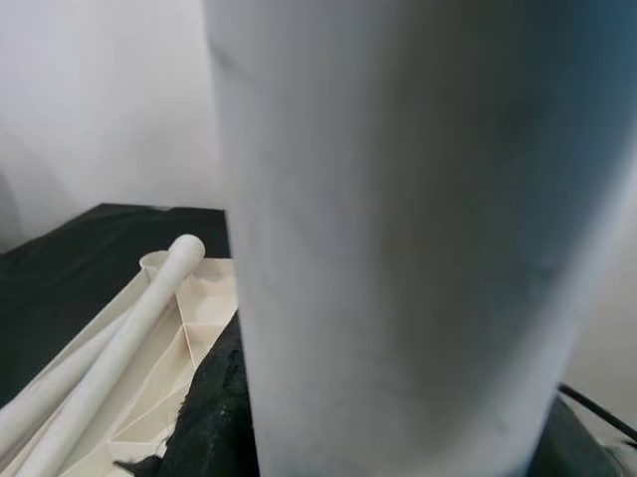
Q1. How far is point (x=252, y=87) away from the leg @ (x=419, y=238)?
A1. ~28 millimeters

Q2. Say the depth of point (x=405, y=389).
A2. Depth: 54 millimeters.

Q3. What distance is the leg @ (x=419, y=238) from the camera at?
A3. 48 millimeters or so.

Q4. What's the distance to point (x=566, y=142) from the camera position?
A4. About 46 millimeters from the camera.

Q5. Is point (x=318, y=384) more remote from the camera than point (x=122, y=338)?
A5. Nope.

